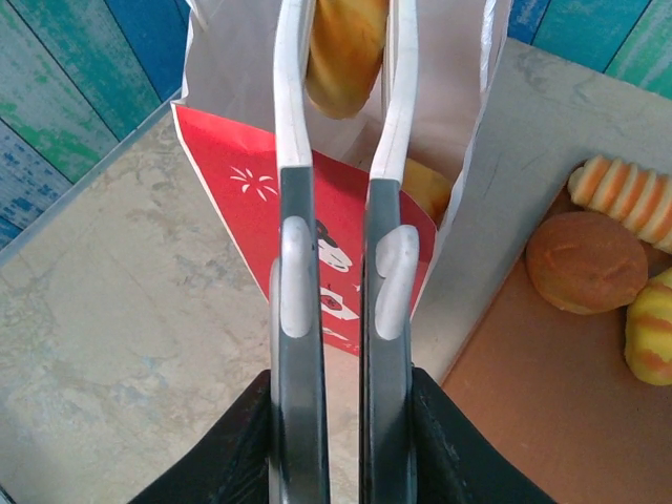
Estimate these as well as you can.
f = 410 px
If something struck the croissant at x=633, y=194 on its left as seen in the photo, would the croissant move toward the middle or the edge of the frame?
Answer:
The edge
To spot the round bun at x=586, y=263 near the beginning of an edge-to-edge sweep of the photo, should the sweep begin at the right or left edge?
Answer:
Right
